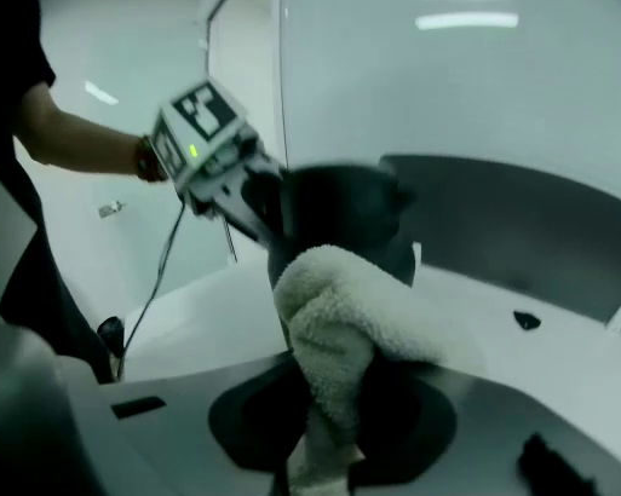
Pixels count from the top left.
Operator: Estimate the real-world distance between the white cloth near (334, 315) and the surface at (239, 247). Report lengths in centimetres. Digits only.
Robot: 140.9
Operator: distance camera the white cloth near (334, 315)
Report lengths in centimetres. Digits only.
Robot: 6.8
Operator: how far apart the surface at (423, 209) and the surface at (315, 359)
Report lengths in centimetres. Digits only.
Robot: 40.3
Operator: Which is closer: the surface at (239, 247), the surface at (427, 124)?
Robot: surface at (427, 124)
Operator: distance from camera to the surface at (196, 155)? Report lengths in centimetres. Digits only.
Robot: 14.0
Operator: I need to know: is the surface at (423, 209) over 60cm from the camera?
Robot: no
Operator: distance the surface at (427, 124) and the surface at (196, 155)
Report lengths in centimetres. Digits only.
Robot: 44.8
